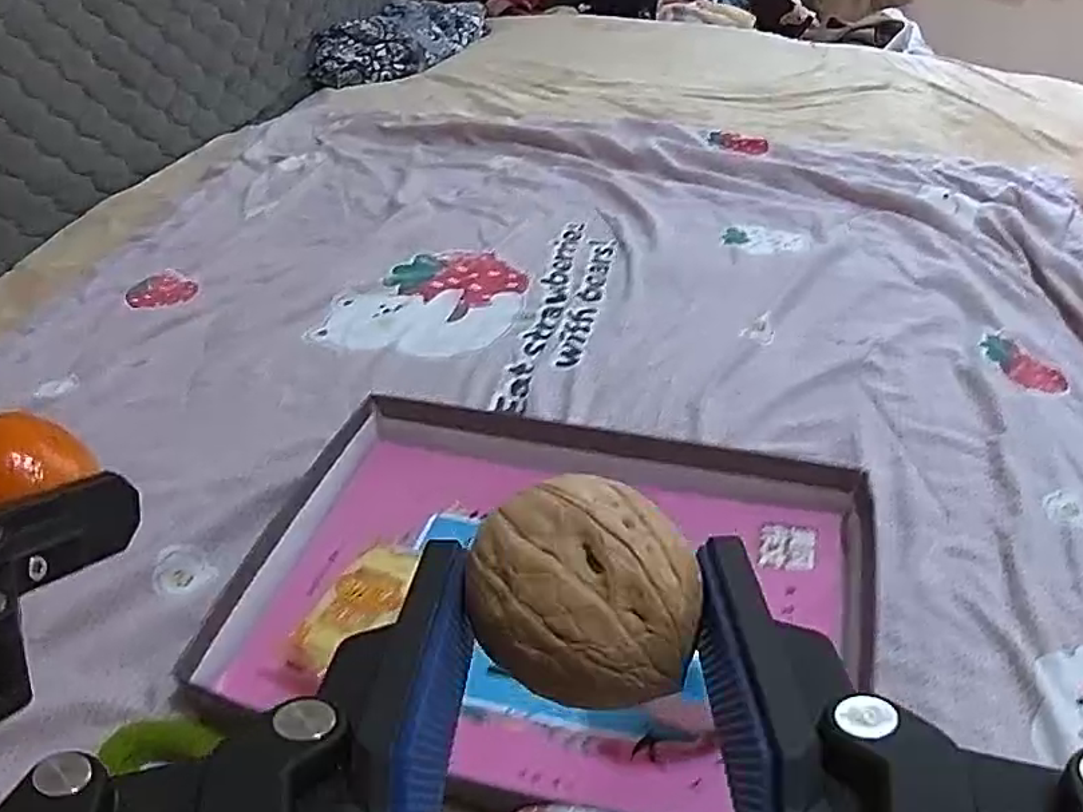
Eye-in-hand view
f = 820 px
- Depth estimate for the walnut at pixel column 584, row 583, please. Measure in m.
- 0.100 metres
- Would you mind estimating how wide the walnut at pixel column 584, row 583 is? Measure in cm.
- 3.0 centimetres
